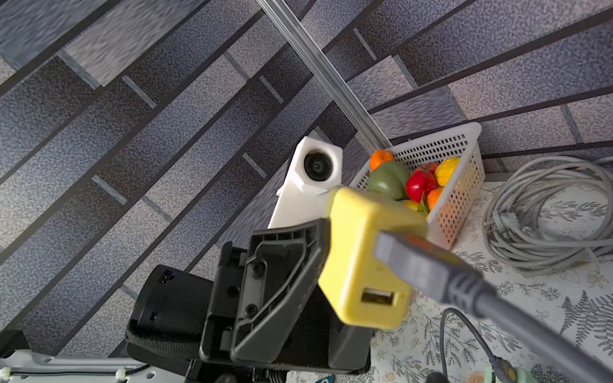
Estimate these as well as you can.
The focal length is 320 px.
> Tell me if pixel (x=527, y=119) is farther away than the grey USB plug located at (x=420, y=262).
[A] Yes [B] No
A
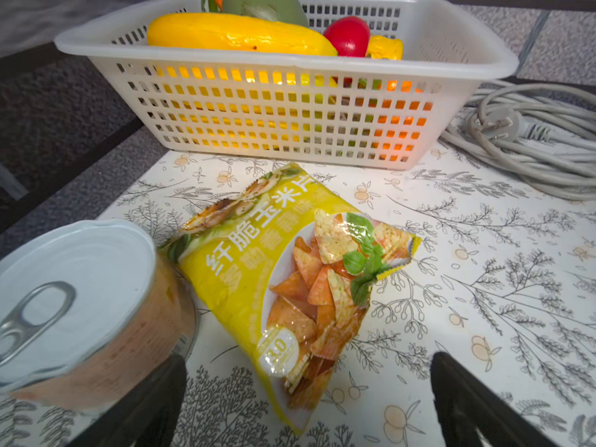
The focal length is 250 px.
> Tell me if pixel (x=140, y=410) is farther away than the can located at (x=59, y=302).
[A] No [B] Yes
A
